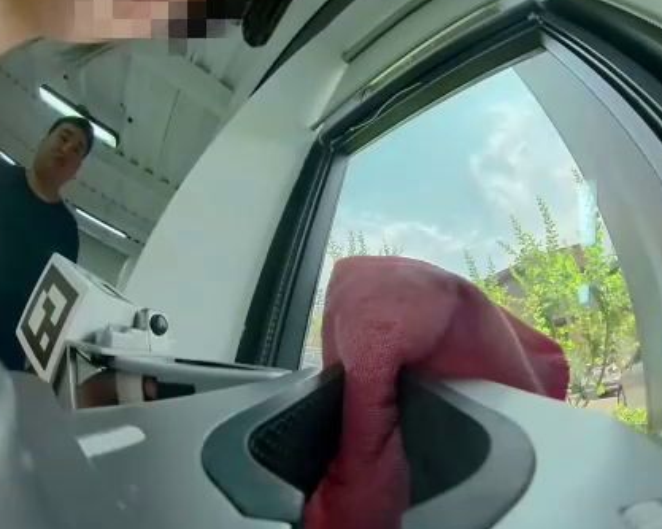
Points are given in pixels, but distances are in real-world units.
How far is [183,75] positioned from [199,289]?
1913mm

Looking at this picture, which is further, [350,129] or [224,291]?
[350,129]

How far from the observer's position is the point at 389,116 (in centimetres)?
59.8

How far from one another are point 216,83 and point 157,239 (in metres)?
1.82

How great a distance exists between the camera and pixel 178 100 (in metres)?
1.75

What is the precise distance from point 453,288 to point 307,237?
1.706ft

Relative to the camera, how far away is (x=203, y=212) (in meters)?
0.49

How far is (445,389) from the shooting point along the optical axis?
0.07 metres

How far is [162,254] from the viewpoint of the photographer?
0.42m

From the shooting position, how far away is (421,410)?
3.05 inches

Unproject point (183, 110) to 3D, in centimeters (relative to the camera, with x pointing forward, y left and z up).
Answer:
(184.0, 139.5, 134.6)

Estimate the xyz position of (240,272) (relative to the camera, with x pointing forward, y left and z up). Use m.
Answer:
(0.521, 0.196, -0.018)

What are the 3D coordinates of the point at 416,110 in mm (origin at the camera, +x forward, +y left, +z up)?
(561, -224, 431)

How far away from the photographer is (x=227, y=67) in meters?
1.45

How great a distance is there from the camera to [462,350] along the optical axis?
9.0cm

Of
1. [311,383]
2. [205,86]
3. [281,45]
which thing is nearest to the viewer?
[311,383]

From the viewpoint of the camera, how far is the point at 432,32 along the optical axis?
392mm

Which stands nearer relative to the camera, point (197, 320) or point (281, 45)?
point (197, 320)

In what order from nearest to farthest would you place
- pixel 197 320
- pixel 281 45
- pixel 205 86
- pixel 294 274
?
pixel 197 320 < pixel 294 274 < pixel 281 45 < pixel 205 86

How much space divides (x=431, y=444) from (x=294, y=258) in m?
0.51

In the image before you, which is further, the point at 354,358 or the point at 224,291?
the point at 224,291

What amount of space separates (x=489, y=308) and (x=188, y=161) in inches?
122.51

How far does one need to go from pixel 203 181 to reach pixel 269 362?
40.1 cm
